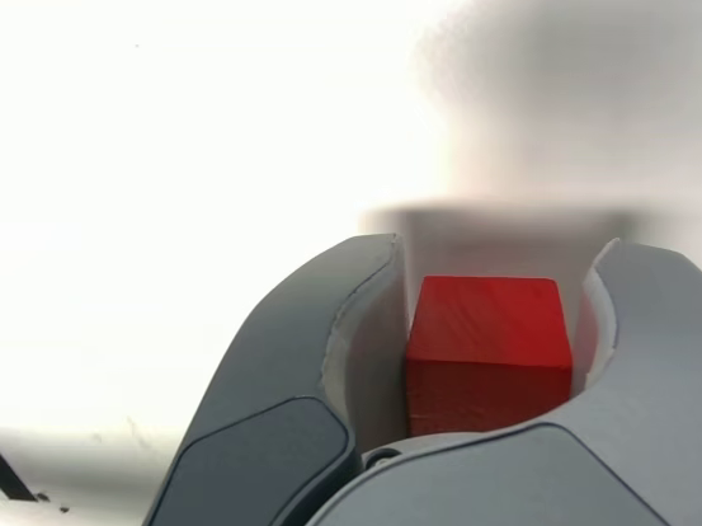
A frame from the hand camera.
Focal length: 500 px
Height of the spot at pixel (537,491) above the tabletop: 11.3 centimeters
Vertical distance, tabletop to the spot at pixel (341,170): 0.0 centimeters
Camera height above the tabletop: 14.9 centimeters
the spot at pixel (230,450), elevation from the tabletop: 10.6 centimeters
